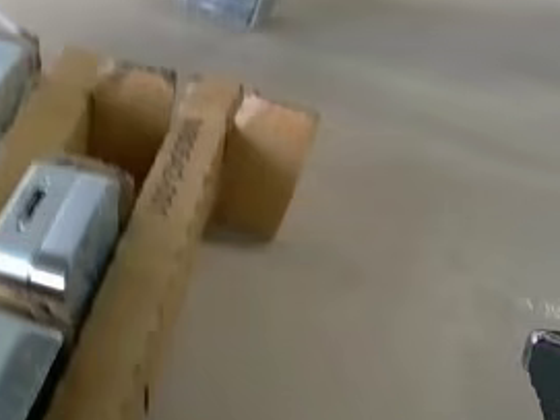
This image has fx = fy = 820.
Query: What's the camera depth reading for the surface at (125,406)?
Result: Around 17.9 cm.
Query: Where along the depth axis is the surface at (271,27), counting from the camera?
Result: Around 35.8 cm.
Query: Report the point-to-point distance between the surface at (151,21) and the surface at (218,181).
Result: Around 10.8 cm.
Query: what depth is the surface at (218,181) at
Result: Around 26.2 cm.
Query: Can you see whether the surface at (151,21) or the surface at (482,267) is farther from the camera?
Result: The surface at (151,21).
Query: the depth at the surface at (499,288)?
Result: Around 27.7 cm.
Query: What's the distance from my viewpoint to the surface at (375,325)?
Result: Around 25.2 cm.
